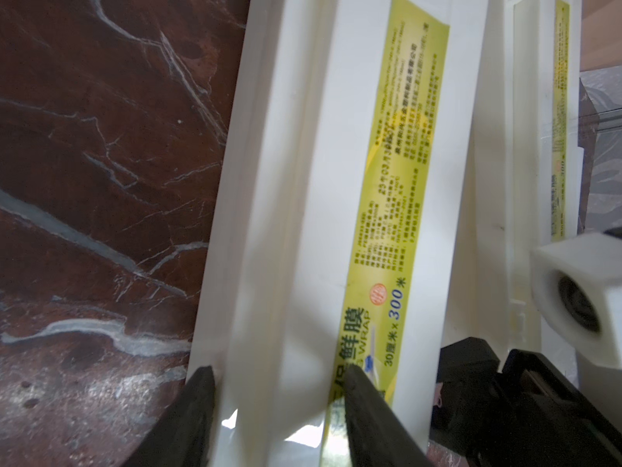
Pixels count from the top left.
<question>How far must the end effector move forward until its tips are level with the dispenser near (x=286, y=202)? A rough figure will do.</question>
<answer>2 centimeters</answer>
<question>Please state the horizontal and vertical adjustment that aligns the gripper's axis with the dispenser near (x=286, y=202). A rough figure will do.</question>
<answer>right: 0 centimeters and up: 6 centimeters</answer>
